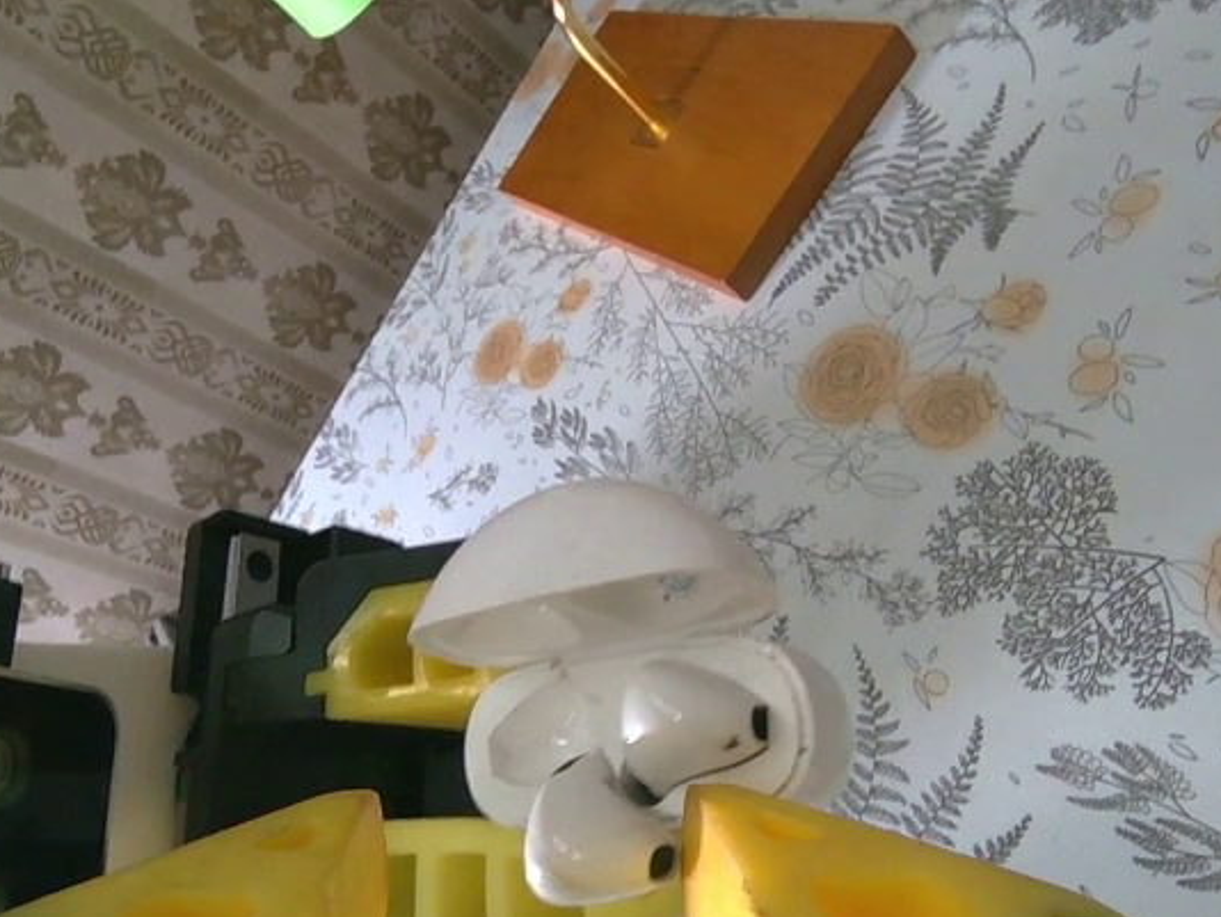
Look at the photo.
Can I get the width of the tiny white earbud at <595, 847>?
1.5cm.
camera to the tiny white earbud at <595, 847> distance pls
9.6cm.
